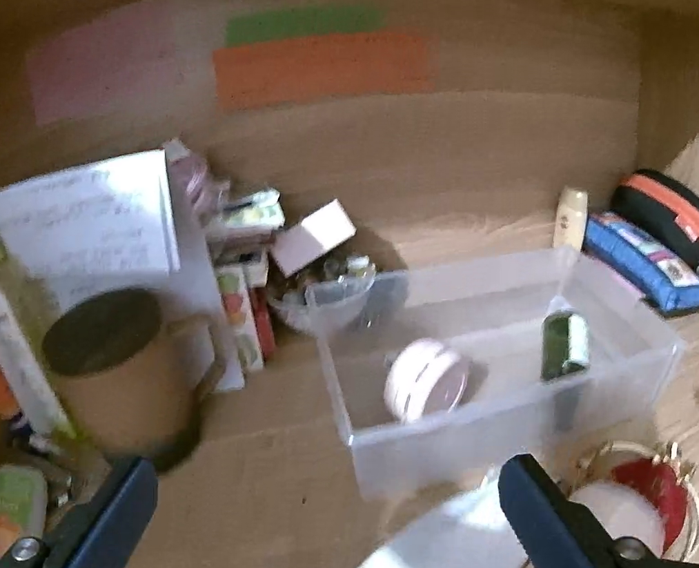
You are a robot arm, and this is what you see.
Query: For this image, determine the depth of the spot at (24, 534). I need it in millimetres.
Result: 187 millimetres
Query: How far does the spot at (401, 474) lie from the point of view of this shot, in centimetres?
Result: 23.5 centimetres
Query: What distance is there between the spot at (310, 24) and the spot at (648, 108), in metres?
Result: 0.435 metres
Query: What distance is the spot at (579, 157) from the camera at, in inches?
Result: 18.2 inches
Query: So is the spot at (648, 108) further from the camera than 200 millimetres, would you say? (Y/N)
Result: Y
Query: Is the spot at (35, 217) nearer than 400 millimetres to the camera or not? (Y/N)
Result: Y
